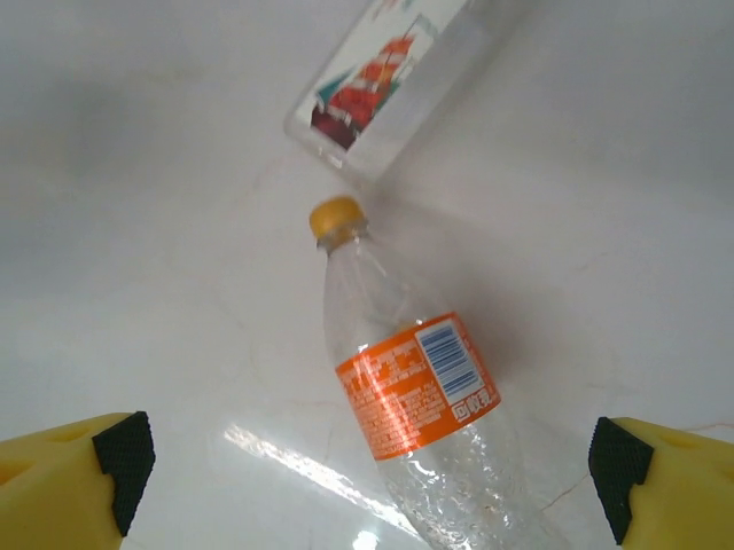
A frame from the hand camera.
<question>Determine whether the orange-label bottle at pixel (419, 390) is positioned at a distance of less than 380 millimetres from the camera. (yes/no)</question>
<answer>yes</answer>
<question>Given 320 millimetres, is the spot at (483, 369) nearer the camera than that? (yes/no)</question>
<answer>yes</answer>
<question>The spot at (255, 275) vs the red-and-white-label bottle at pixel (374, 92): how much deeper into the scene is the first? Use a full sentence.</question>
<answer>Taking the red-and-white-label bottle at pixel (374, 92) as the reference, the spot at (255, 275) is farther away by 92 millimetres.</answer>
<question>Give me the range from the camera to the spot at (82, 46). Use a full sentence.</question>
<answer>The spot at (82, 46) lies at roughly 387 millimetres from the camera.</answer>
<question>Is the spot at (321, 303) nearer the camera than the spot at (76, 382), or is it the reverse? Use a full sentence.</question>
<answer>Between the spot at (321, 303) and the spot at (76, 382), the one more in the foreground is the spot at (321, 303).</answer>
